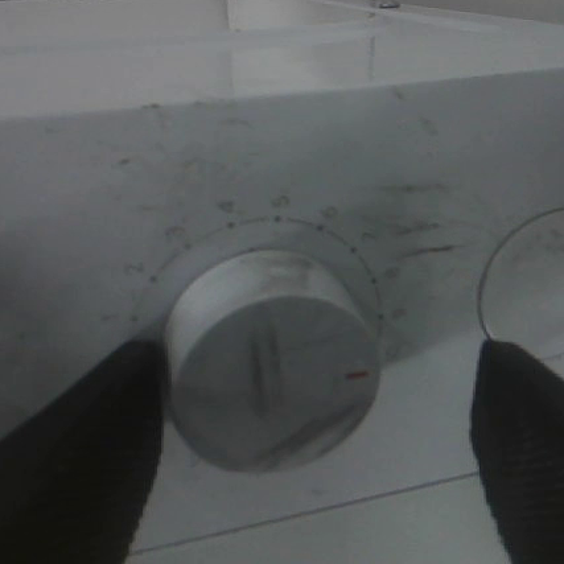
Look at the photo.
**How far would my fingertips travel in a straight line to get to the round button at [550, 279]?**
5.6cm.

